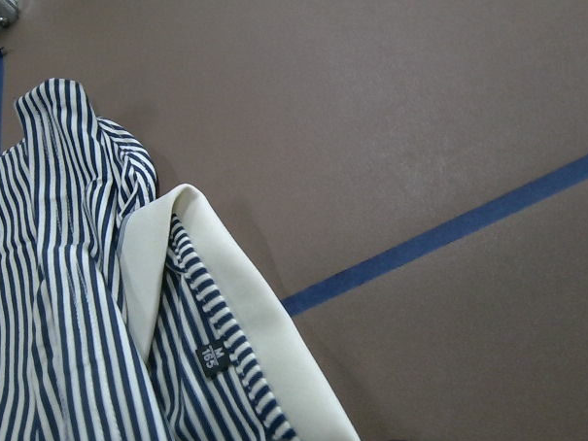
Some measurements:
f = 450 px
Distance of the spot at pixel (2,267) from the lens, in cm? The camera is 28 cm from the spot at pixel (2,267).
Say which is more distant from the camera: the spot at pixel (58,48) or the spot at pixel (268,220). That would be the spot at pixel (58,48).
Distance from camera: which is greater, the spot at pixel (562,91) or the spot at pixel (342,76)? Probably the spot at pixel (342,76).
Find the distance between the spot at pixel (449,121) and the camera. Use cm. 23 cm, roughly.
